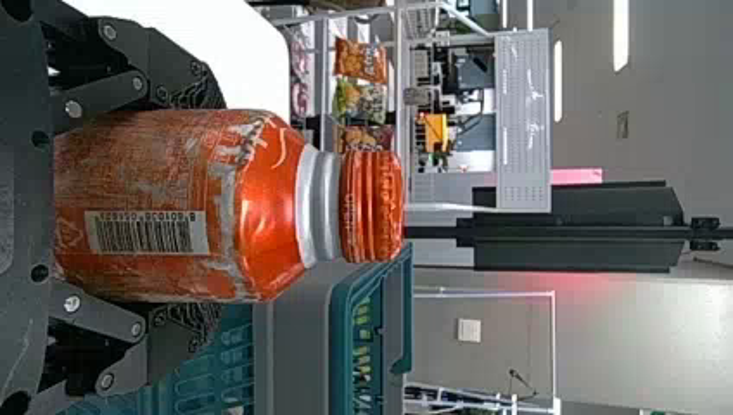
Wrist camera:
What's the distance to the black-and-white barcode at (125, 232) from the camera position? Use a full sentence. The range from the camera to the black-and-white barcode at (125, 232) is 0.115 metres.
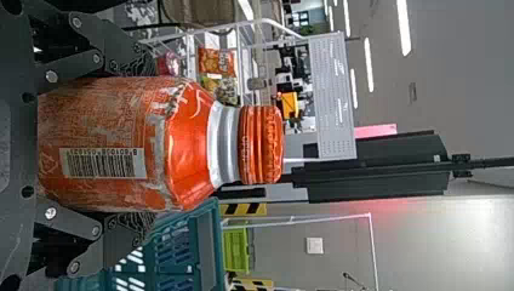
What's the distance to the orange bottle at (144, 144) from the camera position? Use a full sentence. The range from the camera to the orange bottle at (144, 144) is 0.109 metres.
